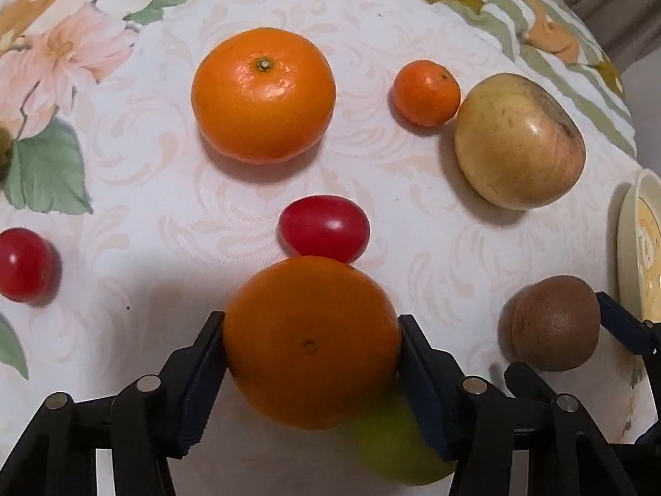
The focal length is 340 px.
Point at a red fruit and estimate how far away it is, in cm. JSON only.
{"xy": [326, 226], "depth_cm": 12.0}
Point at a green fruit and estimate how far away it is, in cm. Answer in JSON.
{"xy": [389, 444], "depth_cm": 9.6}
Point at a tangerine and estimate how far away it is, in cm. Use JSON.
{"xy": [310, 332], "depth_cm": 8.8}
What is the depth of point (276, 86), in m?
0.11
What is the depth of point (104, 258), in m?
0.12
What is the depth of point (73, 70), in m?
0.13
